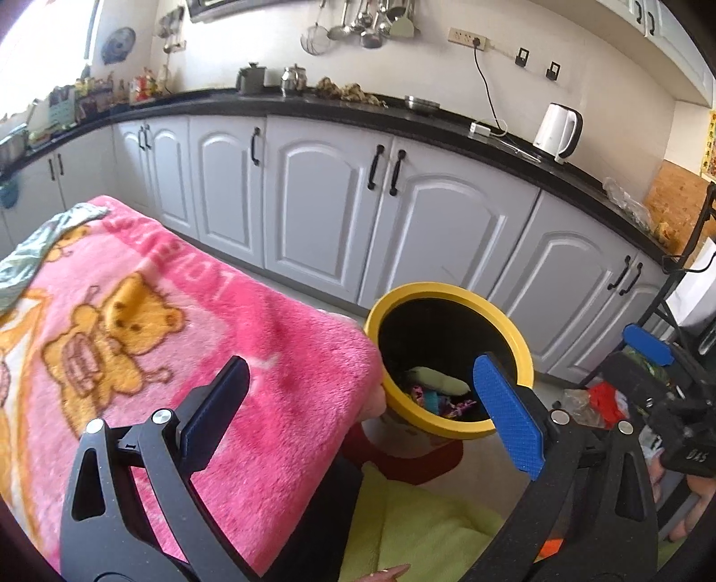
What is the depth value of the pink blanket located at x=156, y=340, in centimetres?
23.8
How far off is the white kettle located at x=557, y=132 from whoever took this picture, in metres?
0.681
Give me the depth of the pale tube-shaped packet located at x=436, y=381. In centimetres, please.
48.4
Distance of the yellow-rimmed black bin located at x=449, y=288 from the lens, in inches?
18.7
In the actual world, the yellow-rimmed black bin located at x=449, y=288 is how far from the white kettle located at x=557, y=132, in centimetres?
80.8
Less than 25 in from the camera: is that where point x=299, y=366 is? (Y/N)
Y
